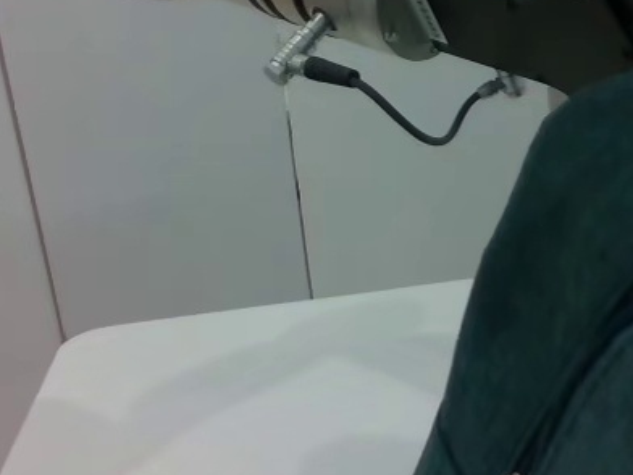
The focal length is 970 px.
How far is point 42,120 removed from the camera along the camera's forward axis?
1.542 metres

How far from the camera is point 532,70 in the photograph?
13.41 inches

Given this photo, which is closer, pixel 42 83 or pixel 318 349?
pixel 318 349

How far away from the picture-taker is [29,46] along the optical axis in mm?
1507

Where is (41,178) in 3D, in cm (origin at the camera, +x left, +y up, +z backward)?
(42.9, 9.3, -157.3)

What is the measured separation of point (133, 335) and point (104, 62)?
0.914 m

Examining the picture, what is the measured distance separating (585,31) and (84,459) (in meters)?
0.343

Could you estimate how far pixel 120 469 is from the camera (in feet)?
1.651

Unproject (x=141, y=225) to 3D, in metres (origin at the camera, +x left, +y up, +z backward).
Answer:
(0.282, 0.020, -1.607)

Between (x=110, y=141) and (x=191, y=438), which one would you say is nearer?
(x=191, y=438)

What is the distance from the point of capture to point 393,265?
160.9 centimetres

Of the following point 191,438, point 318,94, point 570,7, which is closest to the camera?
point 570,7

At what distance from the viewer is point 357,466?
0.483 metres

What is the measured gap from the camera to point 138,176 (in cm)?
157.7

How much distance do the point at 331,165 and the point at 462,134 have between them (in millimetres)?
214

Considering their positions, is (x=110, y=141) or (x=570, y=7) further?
(x=110, y=141)

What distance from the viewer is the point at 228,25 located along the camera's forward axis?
149.8cm

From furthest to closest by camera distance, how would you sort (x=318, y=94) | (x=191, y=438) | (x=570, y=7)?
(x=318, y=94), (x=191, y=438), (x=570, y=7)

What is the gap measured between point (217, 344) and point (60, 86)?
3.202 feet

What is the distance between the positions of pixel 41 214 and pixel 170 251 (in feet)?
0.681

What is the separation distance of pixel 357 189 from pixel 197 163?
25.7cm

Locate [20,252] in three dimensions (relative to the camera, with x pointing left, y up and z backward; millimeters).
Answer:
(473, -24, -1617)

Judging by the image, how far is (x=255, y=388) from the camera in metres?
0.581
